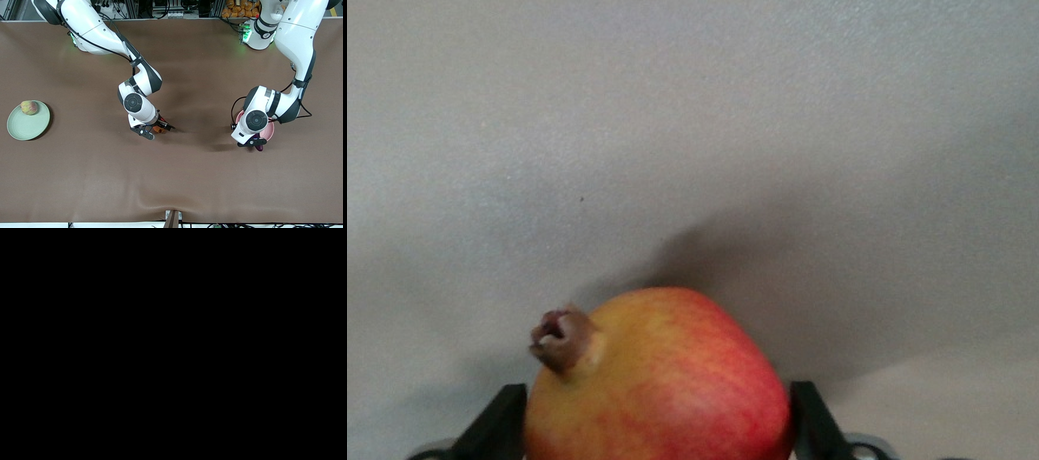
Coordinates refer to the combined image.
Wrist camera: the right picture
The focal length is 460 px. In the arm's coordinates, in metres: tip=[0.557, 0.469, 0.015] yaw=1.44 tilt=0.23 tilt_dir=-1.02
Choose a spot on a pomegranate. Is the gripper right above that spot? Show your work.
Pomegranate: pixel (659, 403)
Where the gripper would land: (669, 371)
Error right in the picture: about 0.011 m (measured parallel to the ground, though from here the point appears left of the landing spot)
Error up in the picture: about 0.030 m (measured parallel to the ground, though from here the point appears below the landing spot)
Picture right, in the arm's axes = (cos(yaw), sin(yaw)) = (cos(1.44), sin(1.44)) = (0.130, 0.991)
Picture up, in the arm's axes = (-sin(yaw), cos(yaw)) = (-0.991, 0.130)
Move = error right * picture right + error up * picture up = 0.011 * (0.130, 0.991) + 0.030 * (-0.991, 0.130) = (-0.028, 0.015) m
Goal = tip + move = (0.557, 0.469) + (-0.028, 0.015) = (0.529, 0.484) m
Distance to move = sqrt((-0.028)^2 + 0.015^2) = 0.032 m
Lined up (within 0.02 m)? 0.032 >= 0.02, so no
